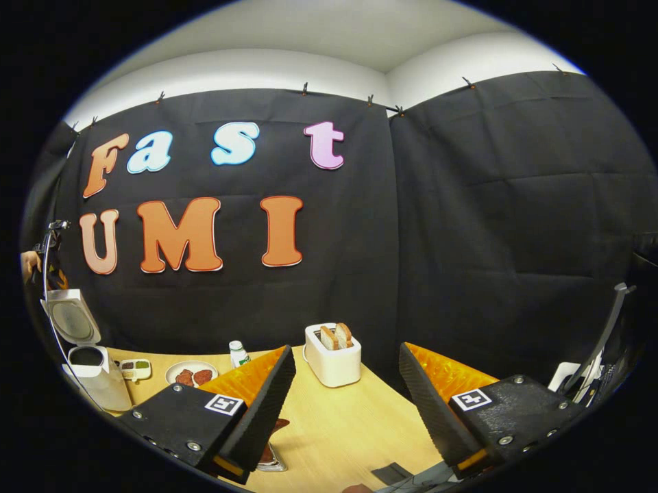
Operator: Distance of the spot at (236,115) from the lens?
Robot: roughly 0.734 meters
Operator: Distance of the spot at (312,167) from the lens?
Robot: roughly 0.853 meters
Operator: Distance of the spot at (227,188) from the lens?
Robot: roughly 0.742 meters
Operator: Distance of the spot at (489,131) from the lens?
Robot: roughly 0.533 meters
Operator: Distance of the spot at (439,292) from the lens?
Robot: roughly 0.774 meters
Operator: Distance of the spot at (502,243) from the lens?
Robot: roughly 0.544 meters
